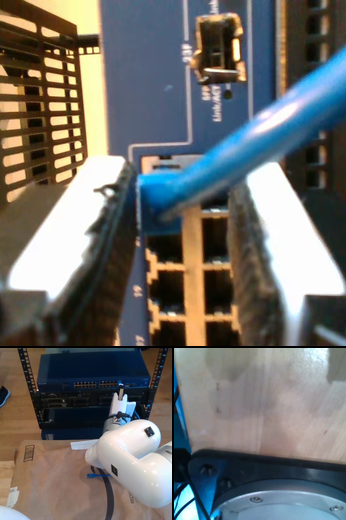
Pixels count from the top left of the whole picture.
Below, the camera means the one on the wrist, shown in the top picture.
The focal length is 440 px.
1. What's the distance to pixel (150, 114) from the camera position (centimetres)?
about 11.4 cm
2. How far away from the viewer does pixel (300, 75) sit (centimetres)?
about 9.7 cm
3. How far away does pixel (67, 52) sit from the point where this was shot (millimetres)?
about 500 mm
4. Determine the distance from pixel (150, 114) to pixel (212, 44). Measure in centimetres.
about 2.3 cm
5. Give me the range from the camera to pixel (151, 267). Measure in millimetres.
about 119 mm
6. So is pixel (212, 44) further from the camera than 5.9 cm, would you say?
yep
